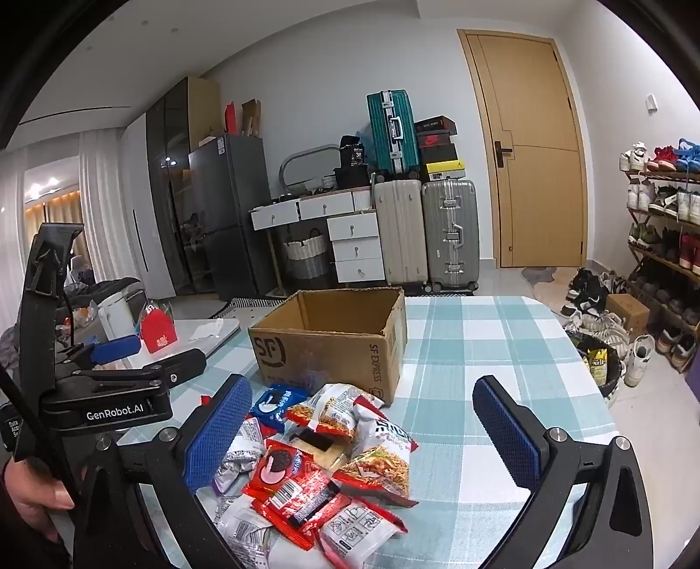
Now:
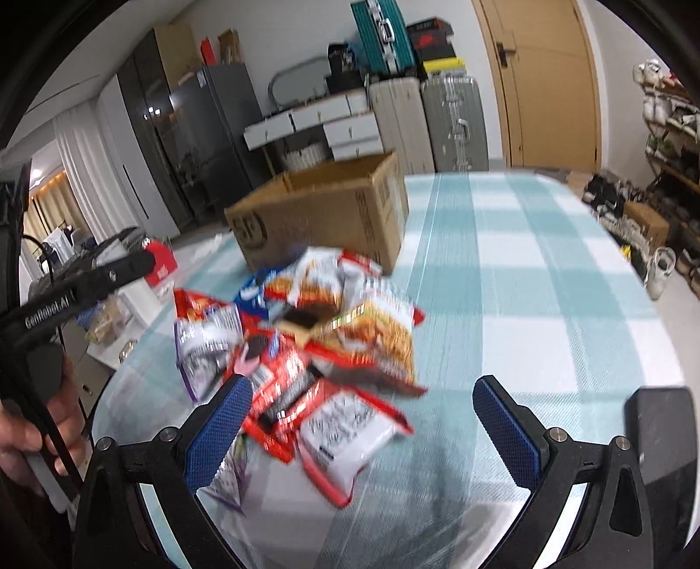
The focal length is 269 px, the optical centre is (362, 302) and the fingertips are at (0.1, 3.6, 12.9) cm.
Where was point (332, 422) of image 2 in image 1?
[348, 524]
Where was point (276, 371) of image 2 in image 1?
[302, 485]
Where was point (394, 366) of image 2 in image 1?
[395, 487]
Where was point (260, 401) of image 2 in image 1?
[290, 506]
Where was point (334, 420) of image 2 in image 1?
[350, 523]
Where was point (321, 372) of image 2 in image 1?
[339, 488]
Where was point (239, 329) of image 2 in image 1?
[262, 441]
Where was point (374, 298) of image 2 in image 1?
[385, 440]
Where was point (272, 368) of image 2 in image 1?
[299, 482]
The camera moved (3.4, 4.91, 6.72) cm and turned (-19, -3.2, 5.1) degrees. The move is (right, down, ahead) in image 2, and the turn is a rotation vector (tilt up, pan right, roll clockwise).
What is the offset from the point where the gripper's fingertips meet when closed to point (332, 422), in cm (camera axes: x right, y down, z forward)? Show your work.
Same point in image 1: (348, 524)
Lens distortion: too large to triangulate
Depth by eye ~ 16.5 cm
Right of the camera ~ -2.0 cm
Down from the camera ~ 7.9 cm
From the fingertips = (right, down, depth) - fingertips = (-2.0, 7.9, 16.5) - (0.1, 3.6, 12.9) = (-2.1, 4.3, 3.6) cm
Would the fingertips close on that exact spot? no
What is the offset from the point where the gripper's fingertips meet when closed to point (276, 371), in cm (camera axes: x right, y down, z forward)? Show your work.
Same point in image 1: (302, 485)
Lens distortion: significant, but it mostly cancels in the depth
Corrected for the turn = (302, 485) rotated by (19, 3.2, -5.1) degrees = (336, 377)
Parallax in x = 336 - 276 = 60 px
Pixels from centre = 336 - 362 = -26 px
Depth = (focal length * move right - pixels from centre * move ahead) / parallax = (269 * 3.4 - (-26) * 6.72) / 60 = (914.6 - (-174.72)) / 60 = 1089.32 / 60 = 18.2 cm
Right of the camera ~ -6.2 cm
Down from the camera ~ 5.0 cm
From the fingertips = (right, down, depth) - fingertips = (-6.2, 5.0, 18.2) - (0.1, 3.6, 12.9) = (-6.3, 1.4, 5.3) cm
Would the fingertips close on that exact spot? no
